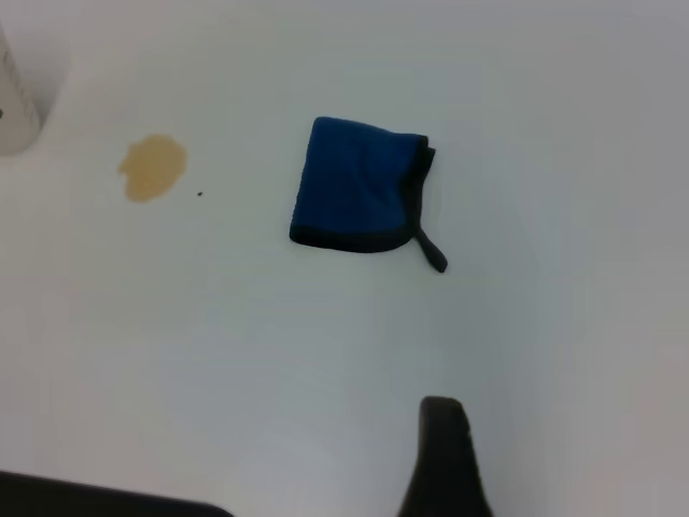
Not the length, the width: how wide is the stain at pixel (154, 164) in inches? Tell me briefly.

That'd be about 2.2 inches.

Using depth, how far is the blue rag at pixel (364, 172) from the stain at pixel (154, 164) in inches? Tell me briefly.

About 7.3 inches apart.

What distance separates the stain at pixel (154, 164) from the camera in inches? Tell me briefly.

Its depth is about 22.7 inches.

